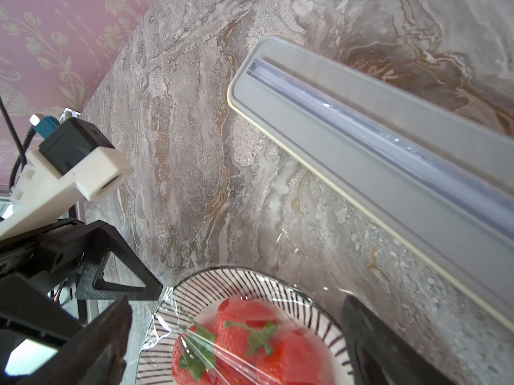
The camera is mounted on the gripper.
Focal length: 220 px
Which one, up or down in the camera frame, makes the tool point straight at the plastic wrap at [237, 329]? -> Down.
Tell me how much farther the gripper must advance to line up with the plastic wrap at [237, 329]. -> 28mm.
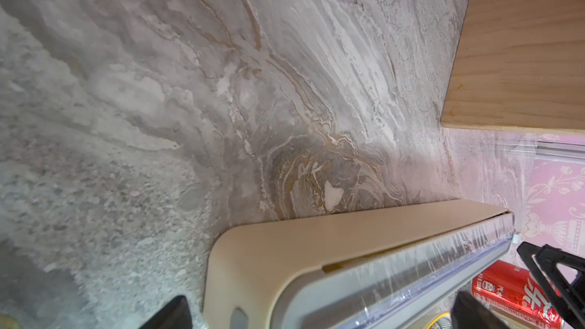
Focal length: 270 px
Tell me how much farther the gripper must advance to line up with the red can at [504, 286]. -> 206mm.
